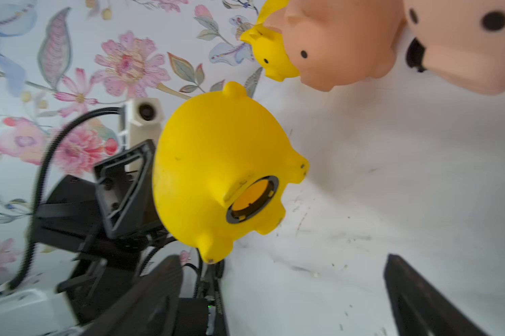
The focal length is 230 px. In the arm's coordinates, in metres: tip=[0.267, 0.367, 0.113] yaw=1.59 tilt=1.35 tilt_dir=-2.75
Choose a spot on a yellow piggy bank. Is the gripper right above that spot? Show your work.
Yellow piggy bank: pixel (227, 162)
Spot straight below the gripper: (423, 291)
Error right in the picture ≈ -0.018 m
Error up in the picture ≈ 0.051 m
Picture right, in the arm's axes = (cos(yaw), sin(yaw)) = (cos(1.59), sin(1.59)) = (-0.019, 1.000)
Picture up, in the arm's axes = (-sin(yaw), cos(yaw)) = (-1.000, -0.019)
Move = error right × picture right + error up × picture up = -0.018 × (-0.019, 1.000) + 0.051 × (-1.000, -0.019) = (-0.051, -0.019) m
New position = tip + move = (0.267, 0.367) + (-0.051, -0.019) = (0.216, 0.348) m
Length of the move = √((-0.051)² + (-0.019)²) = 0.054 m
Lined up (within 0.02 m)? 0.054 ≥ 0.02, so no
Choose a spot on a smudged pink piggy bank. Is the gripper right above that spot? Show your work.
Smudged pink piggy bank: pixel (340, 22)
Spot straight below the gripper: (423, 291)
Error right in the picture ≈ 0.045 m, after correcting for the viewing angle (in raw pixels, the point is left of the landing spot)
Error up in the picture ≈ 0.145 m
Picture right, in the arm's axes = (cos(yaw), sin(yaw)) = (cos(1.59), sin(1.59)) = (-0.019, 1.000)
Picture up, in the arm's axes = (-sin(yaw), cos(yaw)) = (-1.000, -0.019)
Move = error right × picture right + error up × picture up = 0.045 × (-0.019, 1.000) + 0.145 × (-1.000, -0.019) = (-0.146, 0.042) m
New position = tip + move = (0.267, 0.367) + (-0.146, 0.042) = (0.121, 0.409) m
Length of the move = √((-0.146)² + 0.042²) = 0.152 m
Lined up (within 0.02 m)? 0.152 ≥ 0.02, so no
